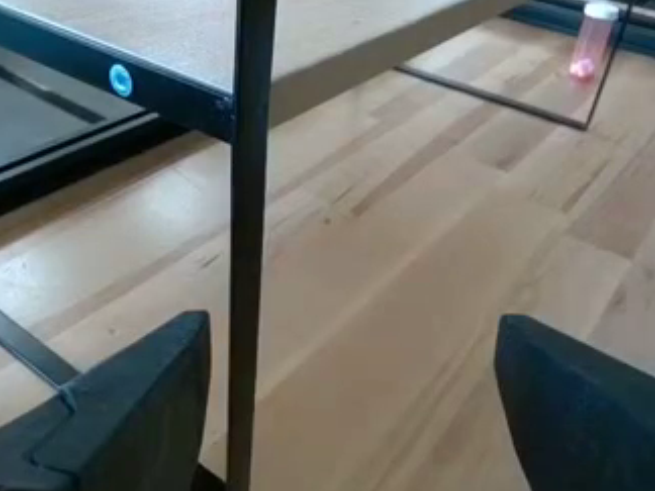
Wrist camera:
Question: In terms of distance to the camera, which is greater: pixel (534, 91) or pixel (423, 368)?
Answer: Pixel (534, 91)

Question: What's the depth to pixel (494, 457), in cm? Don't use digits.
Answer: Twenty-five centimetres

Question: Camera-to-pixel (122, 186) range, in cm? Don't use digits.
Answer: Thirty-seven centimetres

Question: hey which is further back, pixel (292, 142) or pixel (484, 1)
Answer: Pixel (292, 142)

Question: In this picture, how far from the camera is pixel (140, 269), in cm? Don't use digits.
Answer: Thirty-one centimetres

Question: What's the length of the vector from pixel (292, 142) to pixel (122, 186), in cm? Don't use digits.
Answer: Twelve centimetres

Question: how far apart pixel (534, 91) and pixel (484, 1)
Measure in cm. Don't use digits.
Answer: Thirty-four centimetres

